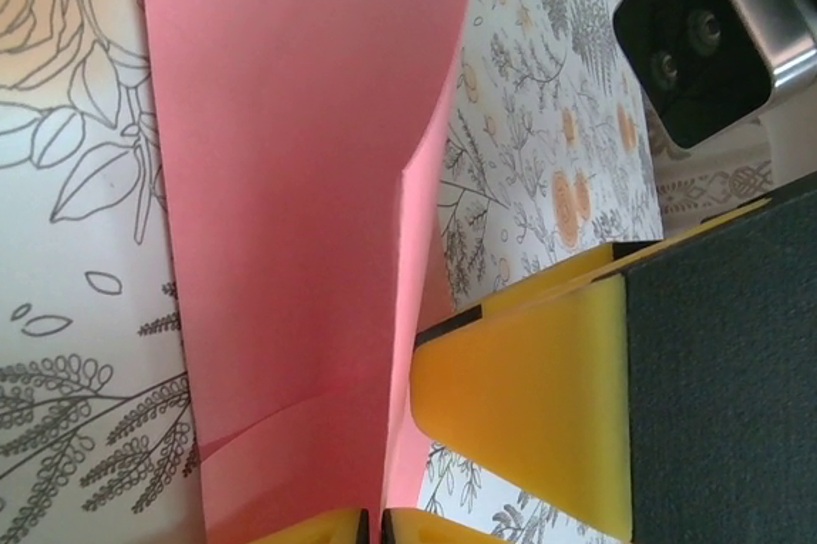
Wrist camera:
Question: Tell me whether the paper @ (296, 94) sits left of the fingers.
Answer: yes

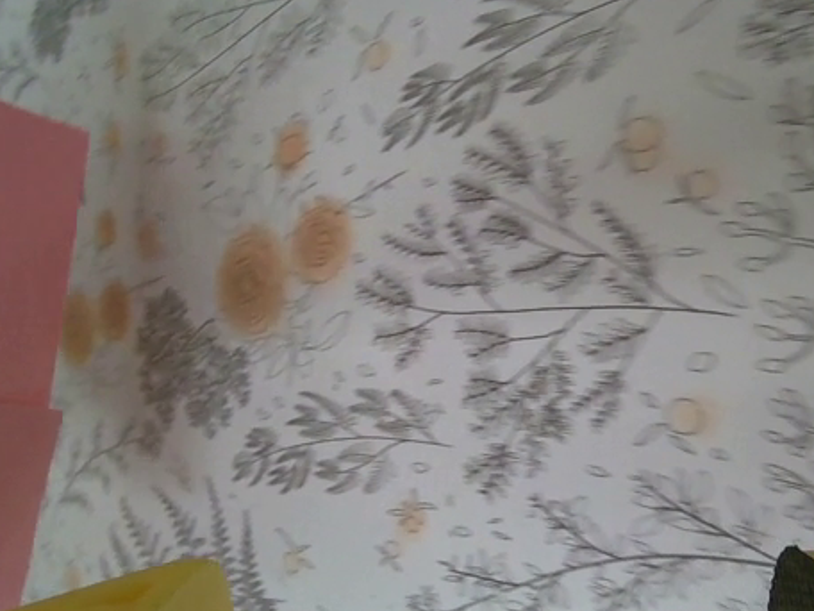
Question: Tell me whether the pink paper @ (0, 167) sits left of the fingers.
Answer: yes

